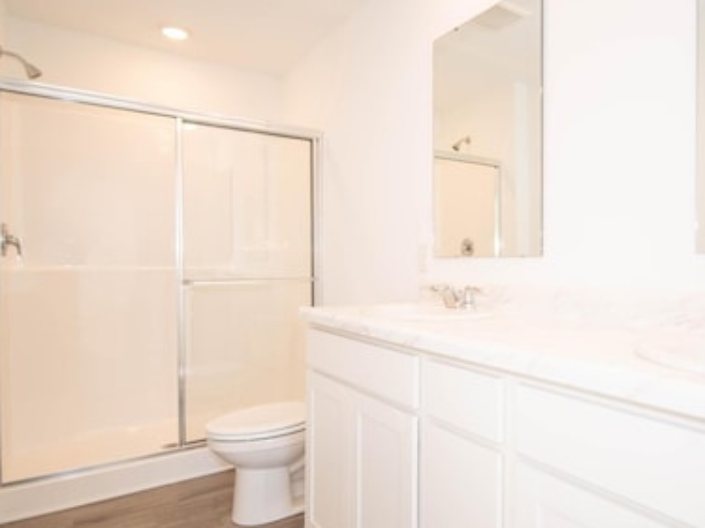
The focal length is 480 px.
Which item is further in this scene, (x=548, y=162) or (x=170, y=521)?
(x=170, y=521)

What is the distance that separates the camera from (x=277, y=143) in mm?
3095

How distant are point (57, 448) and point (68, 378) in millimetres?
366

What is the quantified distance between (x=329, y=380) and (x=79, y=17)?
8.53 ft

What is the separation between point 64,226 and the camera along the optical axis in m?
3.15

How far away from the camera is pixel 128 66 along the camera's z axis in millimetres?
3300

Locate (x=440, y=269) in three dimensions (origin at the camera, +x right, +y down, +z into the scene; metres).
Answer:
(0.39, 0.02, 1.96)

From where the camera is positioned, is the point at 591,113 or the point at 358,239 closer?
the point at 591,113

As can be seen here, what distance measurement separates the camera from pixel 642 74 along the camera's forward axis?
112 centimetres

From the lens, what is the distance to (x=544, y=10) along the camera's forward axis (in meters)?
1.42

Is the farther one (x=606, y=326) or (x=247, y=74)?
(x=247, y=74)

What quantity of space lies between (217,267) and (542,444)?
2.55m

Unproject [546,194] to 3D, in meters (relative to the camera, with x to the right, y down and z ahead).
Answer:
(0.63, -0.23, 1.43)

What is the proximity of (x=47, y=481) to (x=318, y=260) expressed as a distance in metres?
1.59

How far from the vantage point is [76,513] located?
240 centimetres

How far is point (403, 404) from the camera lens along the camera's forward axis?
1.22 m

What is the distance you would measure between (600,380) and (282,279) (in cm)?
247

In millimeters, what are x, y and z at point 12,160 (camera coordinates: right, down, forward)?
(-1752, -564, 2976)

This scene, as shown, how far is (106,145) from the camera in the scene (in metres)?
3.23

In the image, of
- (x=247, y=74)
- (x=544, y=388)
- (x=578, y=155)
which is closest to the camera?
(x=544, y=388)

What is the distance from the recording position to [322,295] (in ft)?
9.84

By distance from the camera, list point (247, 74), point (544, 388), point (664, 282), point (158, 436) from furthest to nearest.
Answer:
point (247, 74), point (158, 436), point (664, 282), point (544, 388)

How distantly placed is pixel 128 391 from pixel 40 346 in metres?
0.51
